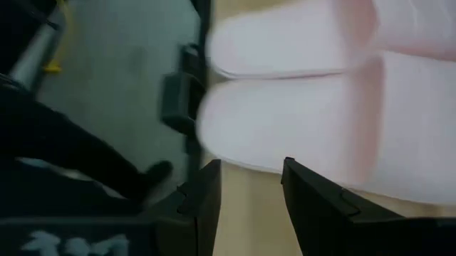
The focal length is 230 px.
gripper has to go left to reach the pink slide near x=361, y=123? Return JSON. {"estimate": false}
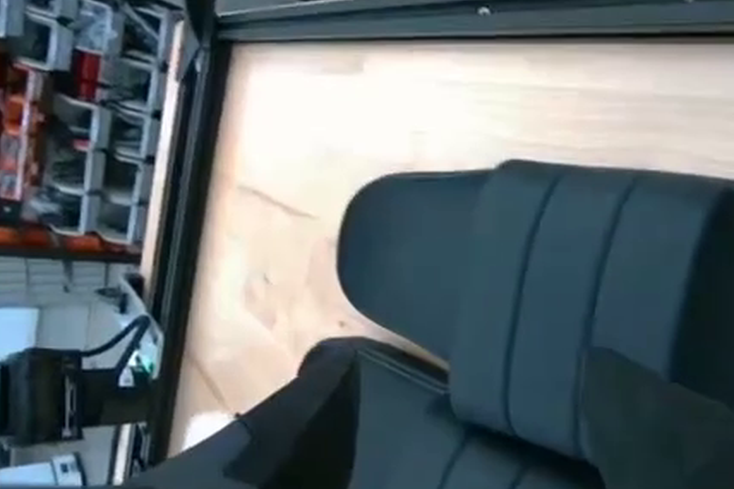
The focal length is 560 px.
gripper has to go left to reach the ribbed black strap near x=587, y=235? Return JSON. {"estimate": false}
